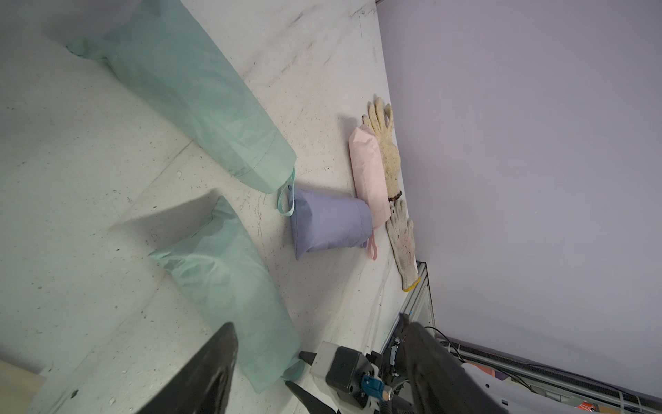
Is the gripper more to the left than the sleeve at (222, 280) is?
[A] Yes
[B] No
B
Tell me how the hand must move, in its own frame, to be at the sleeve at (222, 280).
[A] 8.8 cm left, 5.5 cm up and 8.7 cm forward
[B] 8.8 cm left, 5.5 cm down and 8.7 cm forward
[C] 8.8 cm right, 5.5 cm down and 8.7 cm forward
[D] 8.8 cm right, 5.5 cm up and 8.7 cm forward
B
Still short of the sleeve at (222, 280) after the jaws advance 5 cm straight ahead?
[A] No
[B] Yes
B
